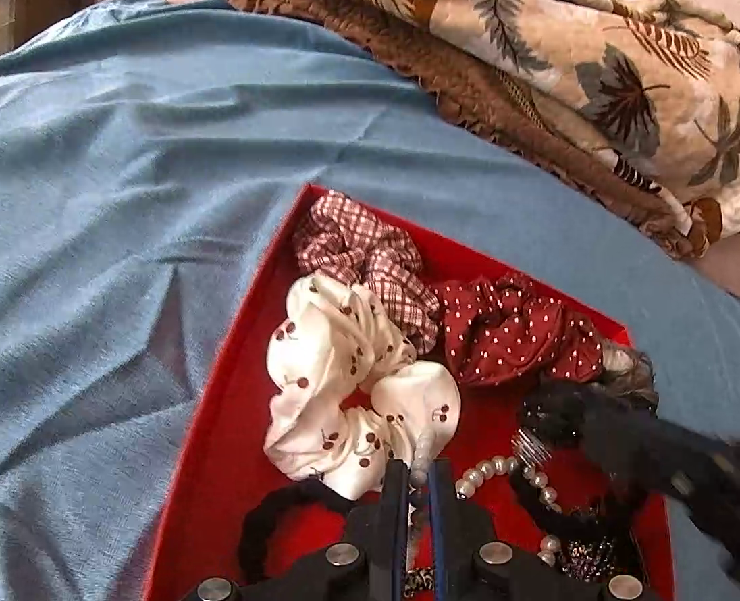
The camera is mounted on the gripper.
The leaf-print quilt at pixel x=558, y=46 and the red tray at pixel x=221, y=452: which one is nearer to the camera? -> The red tray
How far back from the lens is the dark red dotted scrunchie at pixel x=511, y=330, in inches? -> 7.2in
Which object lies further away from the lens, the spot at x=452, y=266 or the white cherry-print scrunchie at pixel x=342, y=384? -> The spot at x=452, y=266
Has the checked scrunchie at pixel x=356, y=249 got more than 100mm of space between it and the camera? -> Yes
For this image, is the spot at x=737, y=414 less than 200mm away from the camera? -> No
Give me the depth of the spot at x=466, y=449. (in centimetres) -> 18.6cm
